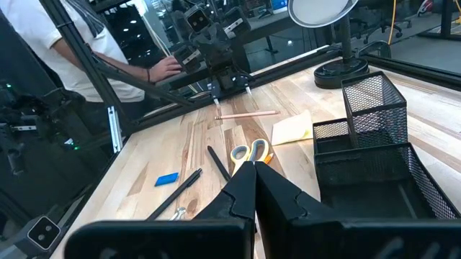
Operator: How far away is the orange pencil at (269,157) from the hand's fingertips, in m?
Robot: 0.287 m
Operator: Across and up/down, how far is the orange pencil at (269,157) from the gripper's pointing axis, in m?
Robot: 0.047 m to the right and 0.124 m down
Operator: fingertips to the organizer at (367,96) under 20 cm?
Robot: no
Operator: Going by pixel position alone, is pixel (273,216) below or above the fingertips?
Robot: below
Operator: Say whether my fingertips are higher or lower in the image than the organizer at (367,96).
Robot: lower
